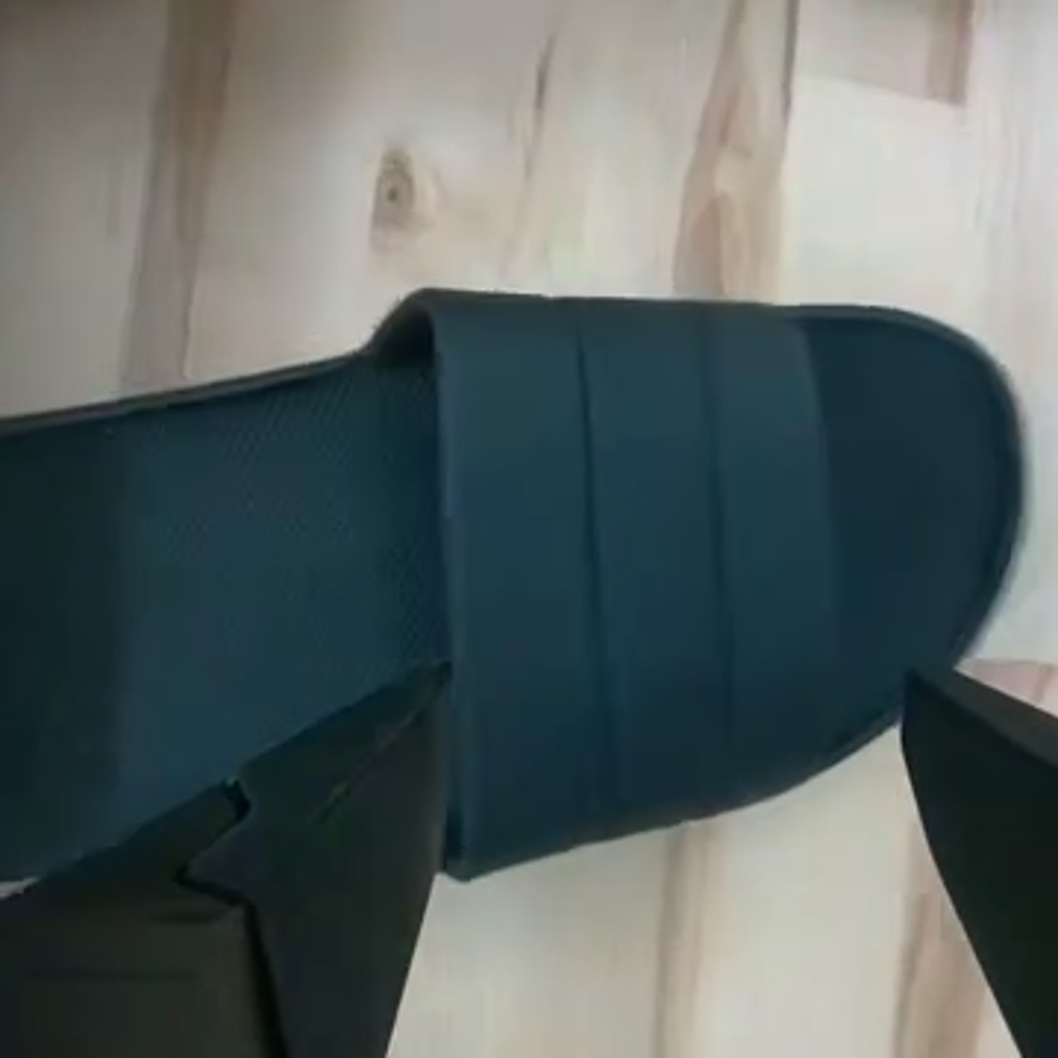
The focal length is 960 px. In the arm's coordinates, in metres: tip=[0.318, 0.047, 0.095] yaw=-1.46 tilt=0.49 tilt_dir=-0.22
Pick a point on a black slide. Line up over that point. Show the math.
Black slide: at (642, 504)
Where the gripper would land: (622, 689)
Gap right in the picture ≈ 0.002 m
Gap up in the picture ≈ 0.029 m
Picture right, in the arm's axes = (cos(yaw), sin(yaw)) = (cos(-1.46), sin(-1.46)) = (0.111, -0.994)
Picture up, in the arm's axes = (-sin(yaw), cos(yaw)) = (0.994, 0.111)
Move = gap right * picture right + gap up * picture up = 0.002 * (0.111, -0.994) + 0.029 * (0.994, 0.111) = (0.029, 0.001) m
Target = tip + move = (0.318, 0.047) + (0.029, 0.001) = (0.347, 0.048) m
Length of the move = sqrt(0.029^2 + 0.001^2) = 0.029 m
Lined up to begin with (within 0.02 m)? 0.029 >= 0.02, so no
